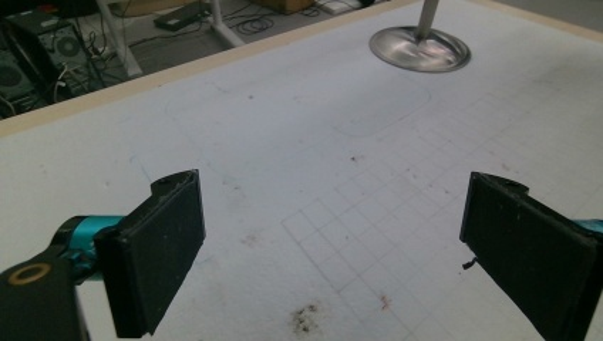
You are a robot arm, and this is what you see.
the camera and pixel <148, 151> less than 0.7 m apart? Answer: Yes
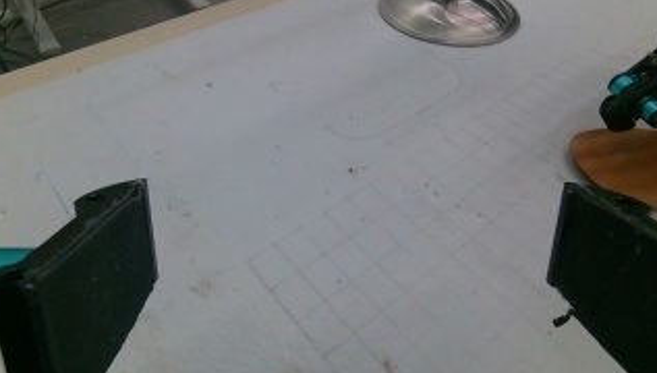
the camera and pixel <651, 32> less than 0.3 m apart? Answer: No
